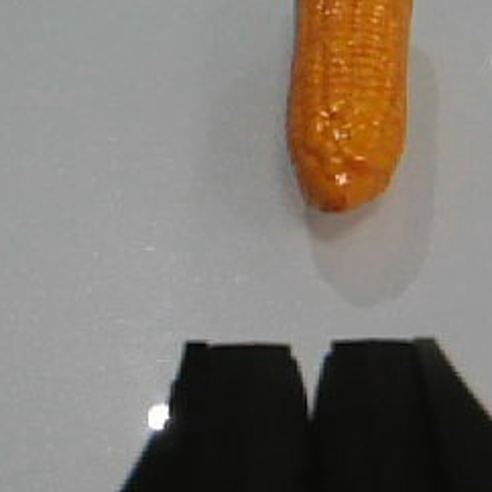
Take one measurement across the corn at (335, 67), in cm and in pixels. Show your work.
Real size: about 3.7 cm
Endpoints: (292, 66), (404, 71)
Size in pixels = sqrt((404 - 292)^2 + (71 - 66)^2) = 112 px
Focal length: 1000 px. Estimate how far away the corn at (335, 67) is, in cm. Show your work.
Distance = focal length * real size / size in pixels = 1000 * 3.7 / 112 = 33.0 cm
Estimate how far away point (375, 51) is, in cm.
32.5
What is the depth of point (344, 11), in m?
0.34
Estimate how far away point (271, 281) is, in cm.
30.4
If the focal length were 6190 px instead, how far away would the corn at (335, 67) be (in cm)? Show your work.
Distance = focal length * real size / size in pixels = 6190 * 3.7 / 112 = 204.5 cm
